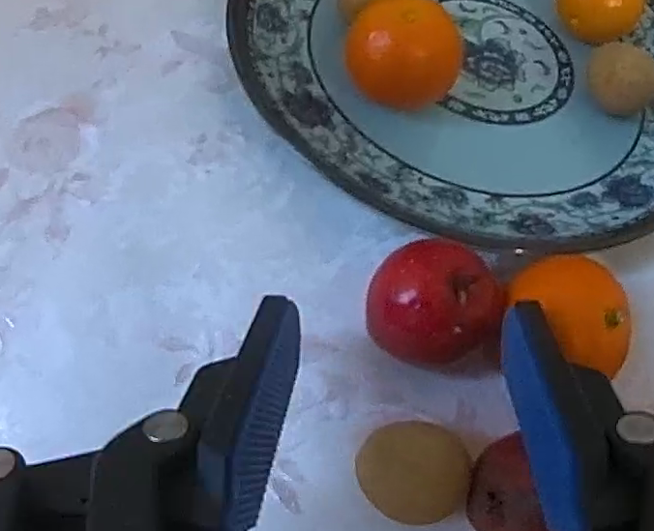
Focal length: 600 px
- Does the blue patterned plate near (x=490, y=180) appear deeper in the image than the red apple near (x=433, y=301)? (Y/N)
= Y
- the camera and point (x=151, y=181) less than 15 in apart? (Y/N)
= Y
- Determine whether point (x=349, y=462) is located at a distance greater than 3 in from the camera. (Y/N)
= Y
- Verify: point (x=366, y=446) has smaller depth from the camera than point (x=467, y=55). (Y/N)
= Y
- What's the camera's distance to point (x=568, y=430)? (Unit: inches) Number only.
= 3.1
- How far is it from the red apple near (x=433, y=301) over to the blue patterned plate near (x=490, y=180)? (Unit: inches) Number only.
= 2.3
